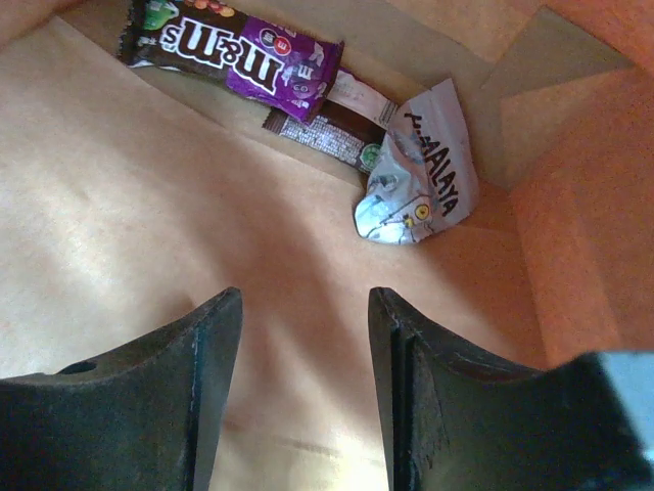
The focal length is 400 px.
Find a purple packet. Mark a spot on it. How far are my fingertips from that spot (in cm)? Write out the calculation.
Where the fingertips would meet: pixel (305, 294), depth ≈ 14.9 cm
Purple packet: pixel (273, 65), depth ≈ 24.9 cm
Ahead = object depth − fingertip depth = 24.9 − 14.9 = 10.0 cm
Right of the fingertips ≈ -2.6 cm
Down from the fingertips ≈ -13.1 cm
Distance = √(ahead² + right² + down²) = √(10.0² + (-2.6)² + (-13.1)²) = 16.7 cm
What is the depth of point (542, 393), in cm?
4.3
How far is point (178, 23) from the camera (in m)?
0.242
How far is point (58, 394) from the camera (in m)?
0.045
